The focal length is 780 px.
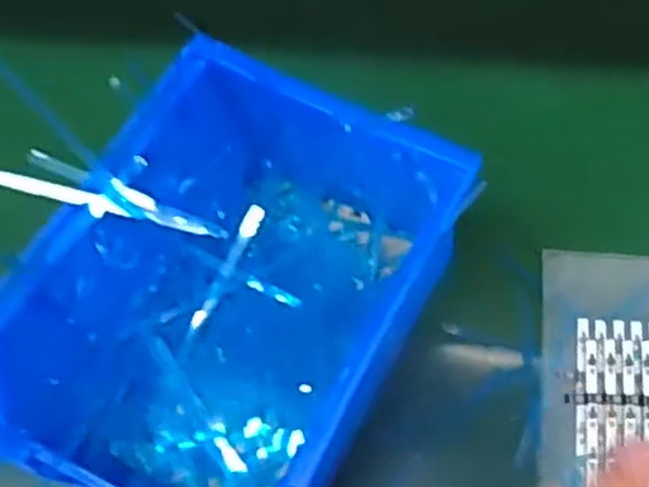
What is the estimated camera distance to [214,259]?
286mm

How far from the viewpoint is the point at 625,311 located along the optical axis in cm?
27.7

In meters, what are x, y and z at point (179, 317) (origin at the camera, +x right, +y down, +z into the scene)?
(-0.047, 0.025, 0.284)

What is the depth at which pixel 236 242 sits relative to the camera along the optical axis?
29.0cm

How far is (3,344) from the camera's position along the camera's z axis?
0.814 ft

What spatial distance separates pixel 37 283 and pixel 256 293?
0.225 feet

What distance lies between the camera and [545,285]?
0.956ft

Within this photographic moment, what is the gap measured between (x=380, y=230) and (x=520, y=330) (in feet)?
0.211

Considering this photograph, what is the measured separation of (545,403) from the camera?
0.885ft

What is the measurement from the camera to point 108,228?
0.867 feet

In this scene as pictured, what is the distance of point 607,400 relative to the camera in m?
0.264

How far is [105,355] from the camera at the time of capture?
0.889ft

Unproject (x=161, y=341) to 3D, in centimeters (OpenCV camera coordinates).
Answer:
(-5.2, 3.3, 28.1)

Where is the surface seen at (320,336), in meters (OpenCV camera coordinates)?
(0.000, 0.032, 0.276)
